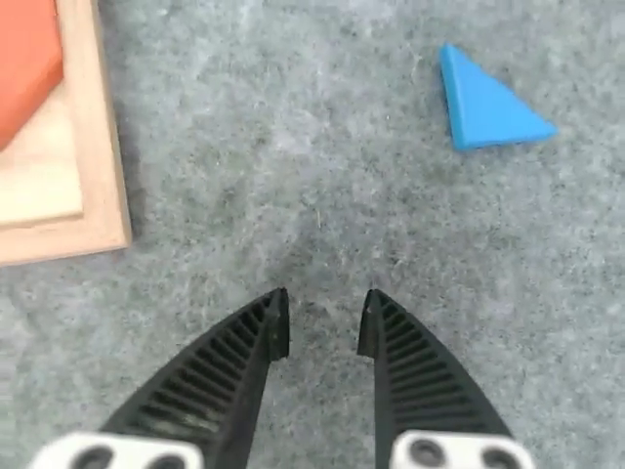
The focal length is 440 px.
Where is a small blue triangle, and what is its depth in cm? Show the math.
Position in the image: (483, 104)
Edges: (454, 147), (503, 84)
Apparent span = √((503 − 454)² + (147 − 84)²) = 80 px
True span ≈ 2.6 cm
Depth = focal length × true span / apparent span = 440 × 2.6 / 80 = 14.3 cm
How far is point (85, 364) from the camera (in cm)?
13.2
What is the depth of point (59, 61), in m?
0.131
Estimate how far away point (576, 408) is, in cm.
15.1
